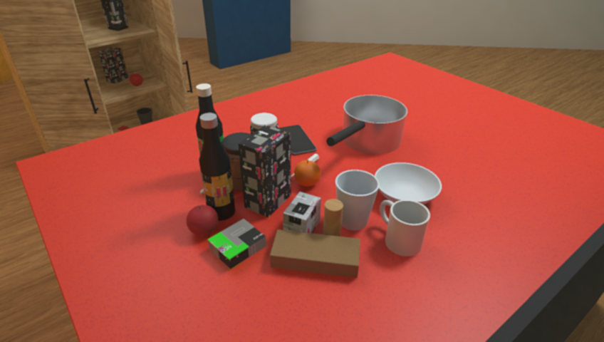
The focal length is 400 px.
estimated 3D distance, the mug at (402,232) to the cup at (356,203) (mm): 102
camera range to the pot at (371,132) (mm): 1036
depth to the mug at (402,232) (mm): 748
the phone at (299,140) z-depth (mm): 1113
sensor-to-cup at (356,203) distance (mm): 781
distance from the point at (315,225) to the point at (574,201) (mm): 598
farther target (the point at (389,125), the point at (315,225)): point at (389,125)
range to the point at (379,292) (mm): 708
